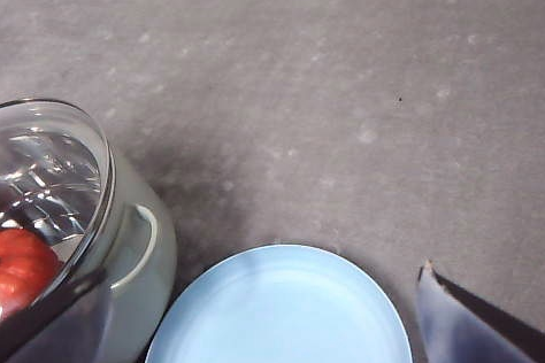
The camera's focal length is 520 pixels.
**Question:** How is the pumpkin positioned relative to the camera? Give its x, y, z in m, where the axes are x right, y up, z forward.
**Answer:** (-0.192, -0.067, 0.384)

